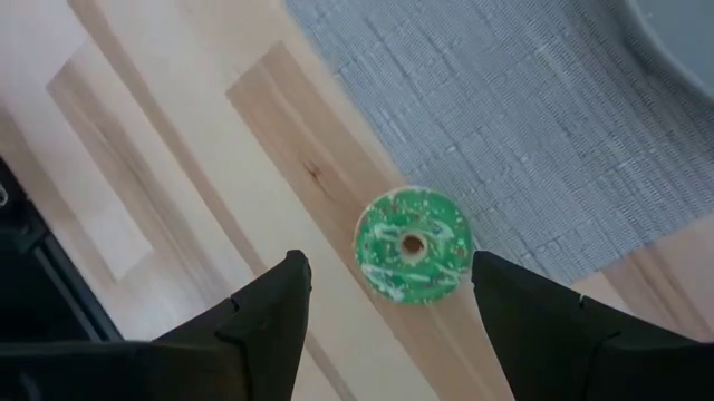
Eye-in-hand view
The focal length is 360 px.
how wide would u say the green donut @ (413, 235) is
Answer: 4.7 cm.
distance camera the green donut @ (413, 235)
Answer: 14.5 cm.
